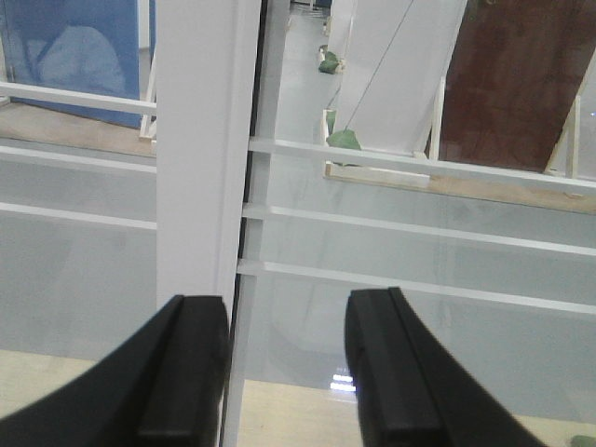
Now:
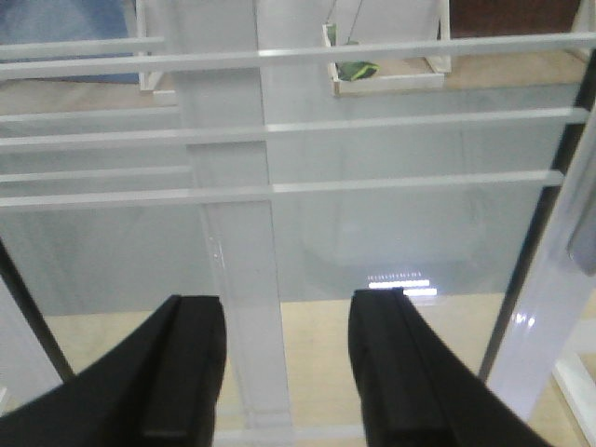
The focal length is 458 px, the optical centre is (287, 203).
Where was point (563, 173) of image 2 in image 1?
[531, 300]
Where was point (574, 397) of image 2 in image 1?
out of view
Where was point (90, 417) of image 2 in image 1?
on the gripper
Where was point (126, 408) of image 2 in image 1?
on the gripper
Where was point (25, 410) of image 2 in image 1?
on the gripper
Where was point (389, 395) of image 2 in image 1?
on the gripper
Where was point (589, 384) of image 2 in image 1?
out of view
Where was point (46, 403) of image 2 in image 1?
on the gripper
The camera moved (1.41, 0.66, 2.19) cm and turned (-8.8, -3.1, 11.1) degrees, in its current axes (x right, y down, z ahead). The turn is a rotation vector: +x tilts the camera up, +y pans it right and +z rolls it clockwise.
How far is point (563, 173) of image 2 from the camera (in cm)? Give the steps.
Match in image 1: (531, 300)
Lens distortion: small
Without the rotation = (531, 300) rotated by (8.8, 3.1, -11.1) degrees = (568, 179)
Shift in y = 179 - 173 = 6 px, too small to triangulate
Depth by eye: about 43.8 cm
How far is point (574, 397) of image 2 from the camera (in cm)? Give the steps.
Match in image 1: out of view, so can't triangulate
Depth by eye: about 106.6 cm
